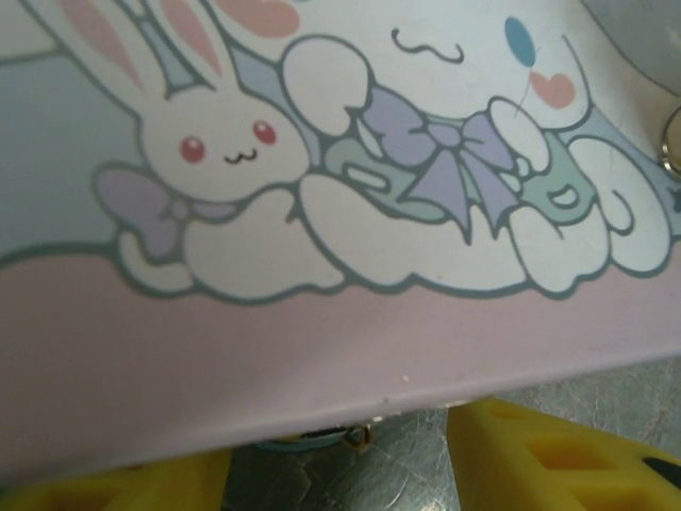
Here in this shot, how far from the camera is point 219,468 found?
8.3cm

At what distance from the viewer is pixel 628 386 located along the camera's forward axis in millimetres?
160

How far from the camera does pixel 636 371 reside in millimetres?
165

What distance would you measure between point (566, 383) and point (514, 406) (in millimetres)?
81

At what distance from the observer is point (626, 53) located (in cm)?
7.2

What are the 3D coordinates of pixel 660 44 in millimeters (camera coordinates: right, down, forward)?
(61, -40, 78)

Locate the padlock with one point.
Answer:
[309,438]

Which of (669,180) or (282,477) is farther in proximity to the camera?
(282,477)

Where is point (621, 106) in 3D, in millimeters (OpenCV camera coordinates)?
(45, -24, 65)

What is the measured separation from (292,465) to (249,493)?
11mm

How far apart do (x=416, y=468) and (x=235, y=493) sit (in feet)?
0.161

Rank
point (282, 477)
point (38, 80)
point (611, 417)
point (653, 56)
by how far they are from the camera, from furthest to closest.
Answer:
point (611, 417), point (282, 477), point (653, 56), point (38, 80)

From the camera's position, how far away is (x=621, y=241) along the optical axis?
0.054 meters

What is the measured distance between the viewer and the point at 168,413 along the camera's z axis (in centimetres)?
3.1

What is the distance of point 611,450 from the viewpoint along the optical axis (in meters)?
0.065

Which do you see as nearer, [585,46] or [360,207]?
[360,207]

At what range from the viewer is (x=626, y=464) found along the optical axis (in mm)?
61
